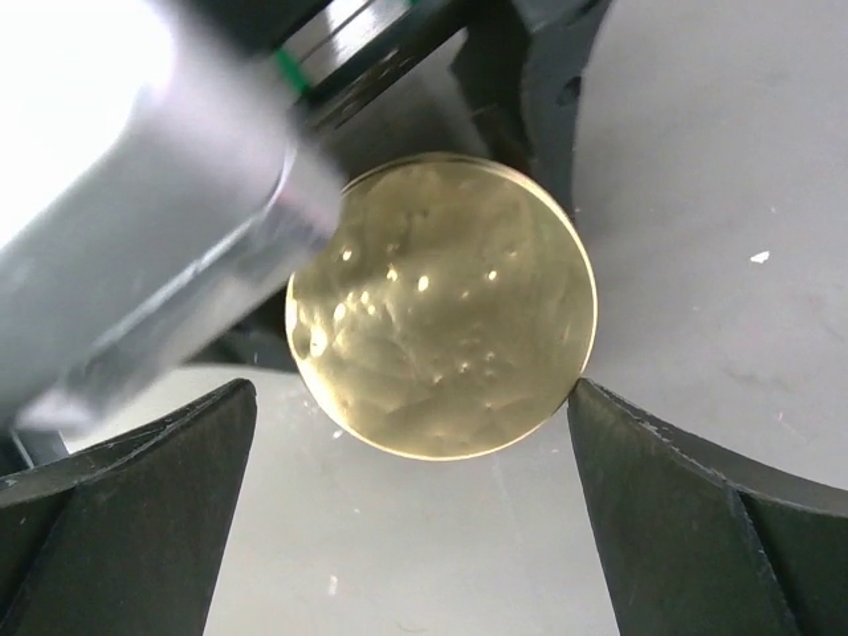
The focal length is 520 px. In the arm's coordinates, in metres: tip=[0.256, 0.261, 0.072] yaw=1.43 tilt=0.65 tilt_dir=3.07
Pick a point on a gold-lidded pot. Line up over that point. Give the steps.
Gold-lidded pot: at (443, 317)
Where the gripper would land: (410, 392)
Offset right in the picture ≈ 0.010 m
Offset up in the picture ≈ 0.024 m
Picture right, in the arm's axes = (cos(yaw), sin(yaw)) = (cos(1.43), sin(1.43)) = (0.140, 0.990)
Picture up, in the arm's axes = (-sin(yaw), cos(yaw)) = (-0.990, 0.140)
Move = offset right * picture right + offset up * picture up = 0.010 * (0.140, 0.990) + 0.024 * (-0.990, 0.140) = (-0.022, 0.013) m
Target = tip + move = (0.256, 0.261) + (-0.022, 0.013) = (0.234, 0.274) m
Length of the move = sqrt((-0.022)^2 + 0.013^2) = 0.026 m
Lined up to begin with (within 0.02 m)? 0.026 >= 0.02, so no
